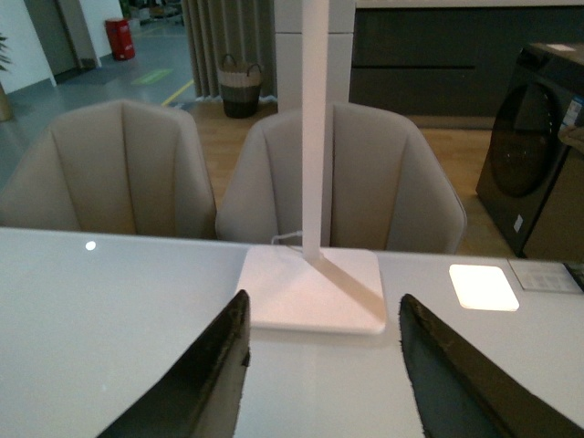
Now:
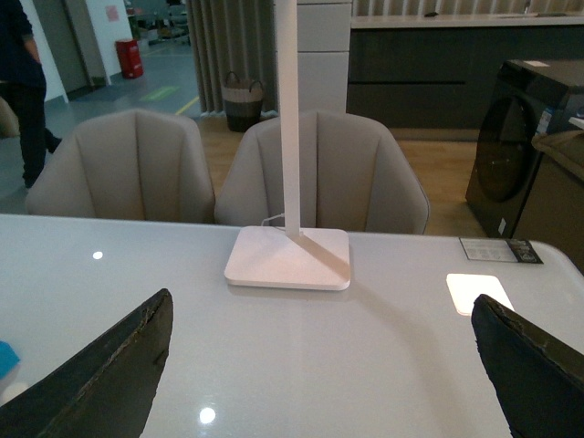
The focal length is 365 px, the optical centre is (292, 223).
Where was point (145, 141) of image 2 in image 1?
[134, 139]
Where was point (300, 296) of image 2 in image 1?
[324, 337]
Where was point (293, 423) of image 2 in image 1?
out of view
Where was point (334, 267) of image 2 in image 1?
[363, 300]
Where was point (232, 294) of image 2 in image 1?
hidden
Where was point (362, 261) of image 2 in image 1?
[394, 289]
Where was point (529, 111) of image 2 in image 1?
[554, 100]
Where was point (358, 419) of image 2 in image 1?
out of view
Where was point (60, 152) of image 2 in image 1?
[34, 150]
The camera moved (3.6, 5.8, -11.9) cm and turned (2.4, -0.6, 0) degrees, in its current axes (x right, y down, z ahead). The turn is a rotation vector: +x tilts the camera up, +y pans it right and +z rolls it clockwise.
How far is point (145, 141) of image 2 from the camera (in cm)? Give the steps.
In image 1: (134, 139)
Lens distortion: small
Corrected for the turn = (134, 139) rotated by (-2.4, 0.6, 0) degrees = (140, 155)
Disparity in y = 155 - 141 = 14 px
Pixels from centre = 155 - 223 = -68 px
Depth = (focal length * move down - pixels from centre * move ahead) / disparity = (365 * 5.8 - (-68) * (-11.9)) / 14 = (2117 - 809.2) / 14 = 1307.8 / 14 = 93.4 cm
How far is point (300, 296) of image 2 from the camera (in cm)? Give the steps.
In image 1: (324, 337)
Lens distortion: small
Corrected for the turn = (324, 337) rotated by (-2.4, 0.6, 0) degrees = (328, 354)
Disparity in y = 354 - 296 = 58 px
Pixels from centre = 354 - 223 = 131 px
Depth = (focal length * move down - pixels from centre * move ahead) / disparity = (365 * 5.8 - 131 * (-11.9)) / 58 = (2117 - (-1558.9)) / 58 = 3675.9 / 58 = 63.4 cm
